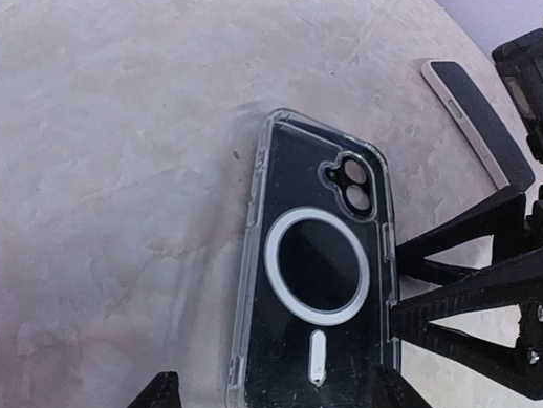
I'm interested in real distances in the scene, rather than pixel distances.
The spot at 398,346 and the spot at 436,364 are 4 cm apart.
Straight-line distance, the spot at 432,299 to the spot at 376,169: 10 cm.
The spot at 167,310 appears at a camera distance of 14 cm.
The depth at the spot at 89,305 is 13 cm.
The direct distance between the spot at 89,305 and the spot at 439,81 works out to 31 cm.
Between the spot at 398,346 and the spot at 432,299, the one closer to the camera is the spot at 432,299.
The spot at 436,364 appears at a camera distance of 18 cm.
